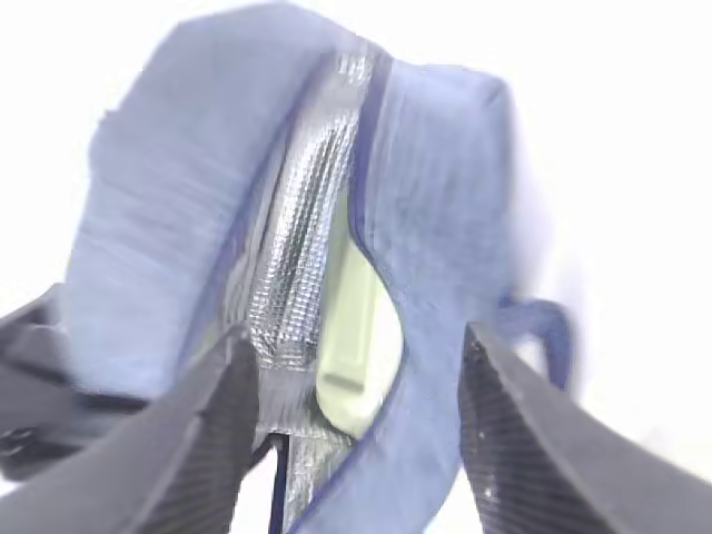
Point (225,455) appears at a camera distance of 9.8 cm.
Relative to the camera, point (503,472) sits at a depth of 9.1 cm.
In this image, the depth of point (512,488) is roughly 8.6 cm.
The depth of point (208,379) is 9.4 cm.
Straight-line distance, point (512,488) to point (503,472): 0.5 cm.
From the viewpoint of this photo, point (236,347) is 10.7 cm away.
